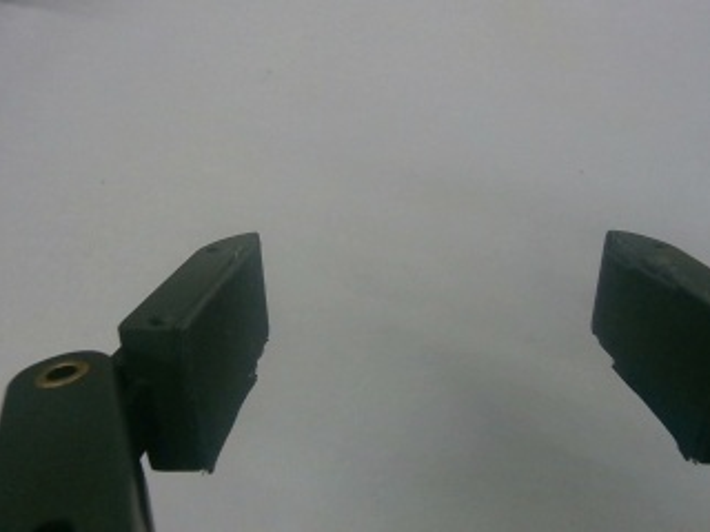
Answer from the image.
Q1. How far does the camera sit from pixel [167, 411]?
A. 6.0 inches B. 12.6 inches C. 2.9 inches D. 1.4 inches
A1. C. 2.9 inches

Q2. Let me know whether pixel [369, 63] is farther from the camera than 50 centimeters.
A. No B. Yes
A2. A. No

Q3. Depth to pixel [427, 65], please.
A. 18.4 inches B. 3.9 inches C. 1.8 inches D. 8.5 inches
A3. D. 8.5 inches

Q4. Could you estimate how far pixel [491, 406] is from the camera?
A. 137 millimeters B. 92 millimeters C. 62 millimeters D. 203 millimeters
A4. A. 137 millimeters

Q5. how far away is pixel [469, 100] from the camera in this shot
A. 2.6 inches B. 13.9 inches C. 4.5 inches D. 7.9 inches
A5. D. 7.9 inches

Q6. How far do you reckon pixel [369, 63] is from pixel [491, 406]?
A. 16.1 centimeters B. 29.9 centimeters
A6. A. 16.1 centimeters

